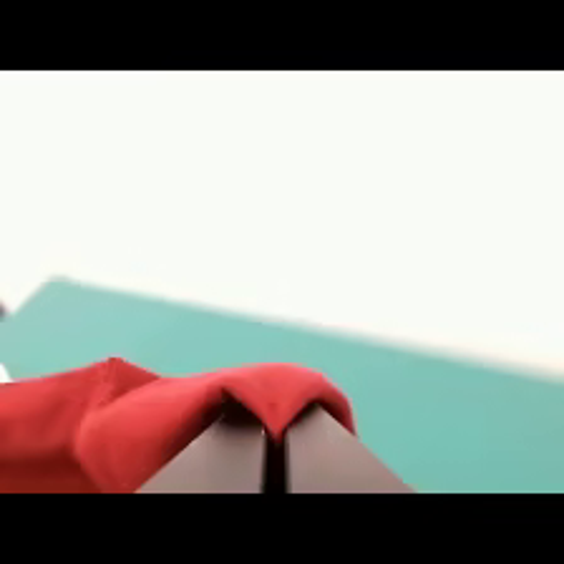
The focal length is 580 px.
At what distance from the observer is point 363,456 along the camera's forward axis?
11.8cm

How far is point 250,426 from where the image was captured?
13.3 centimetres

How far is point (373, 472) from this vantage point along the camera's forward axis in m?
0.113

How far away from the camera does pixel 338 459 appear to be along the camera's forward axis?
11.7 centimetres

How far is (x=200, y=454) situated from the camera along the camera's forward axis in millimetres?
118

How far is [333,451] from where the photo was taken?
121mm

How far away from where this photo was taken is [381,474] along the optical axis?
112mm

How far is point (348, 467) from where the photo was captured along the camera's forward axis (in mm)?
114

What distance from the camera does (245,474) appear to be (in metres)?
0.111
